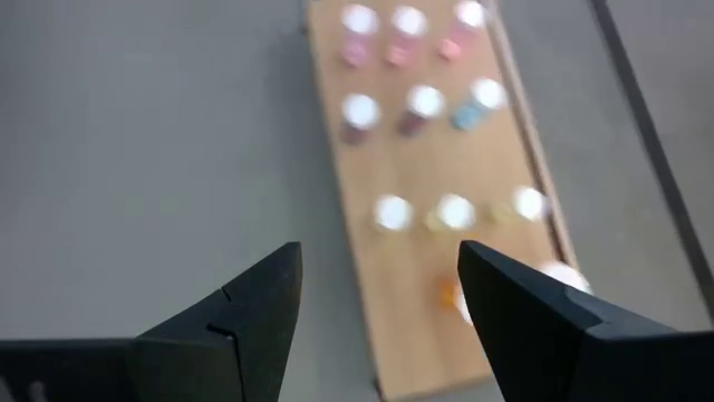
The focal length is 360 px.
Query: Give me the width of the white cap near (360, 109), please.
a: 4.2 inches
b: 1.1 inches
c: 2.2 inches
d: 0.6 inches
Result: b
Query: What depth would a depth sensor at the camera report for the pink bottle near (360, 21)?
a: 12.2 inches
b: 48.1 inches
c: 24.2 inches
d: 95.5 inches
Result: a
